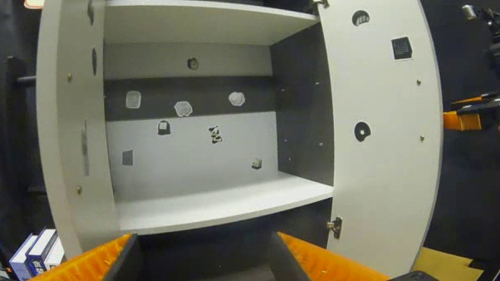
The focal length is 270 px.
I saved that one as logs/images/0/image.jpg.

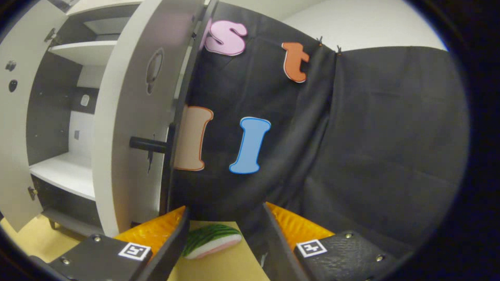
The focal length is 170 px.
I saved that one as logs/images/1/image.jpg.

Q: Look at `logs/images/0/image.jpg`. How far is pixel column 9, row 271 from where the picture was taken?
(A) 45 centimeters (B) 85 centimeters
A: A
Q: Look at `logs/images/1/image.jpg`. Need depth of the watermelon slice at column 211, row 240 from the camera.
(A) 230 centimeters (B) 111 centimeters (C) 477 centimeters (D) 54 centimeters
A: D
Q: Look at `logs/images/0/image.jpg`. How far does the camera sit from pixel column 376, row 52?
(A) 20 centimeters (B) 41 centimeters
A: B
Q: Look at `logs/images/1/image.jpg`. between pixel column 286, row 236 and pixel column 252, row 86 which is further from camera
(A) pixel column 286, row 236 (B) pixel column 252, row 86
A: B
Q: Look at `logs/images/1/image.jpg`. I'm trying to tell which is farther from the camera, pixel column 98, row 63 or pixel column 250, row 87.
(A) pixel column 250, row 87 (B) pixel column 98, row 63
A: A
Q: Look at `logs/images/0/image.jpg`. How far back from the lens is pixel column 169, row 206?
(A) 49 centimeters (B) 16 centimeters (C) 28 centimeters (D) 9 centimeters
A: A
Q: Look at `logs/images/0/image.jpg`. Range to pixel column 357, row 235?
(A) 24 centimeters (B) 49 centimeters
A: B
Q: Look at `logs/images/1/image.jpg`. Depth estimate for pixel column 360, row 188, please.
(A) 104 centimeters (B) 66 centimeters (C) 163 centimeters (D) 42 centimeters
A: B
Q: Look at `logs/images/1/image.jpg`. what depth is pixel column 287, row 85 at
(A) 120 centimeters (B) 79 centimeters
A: B
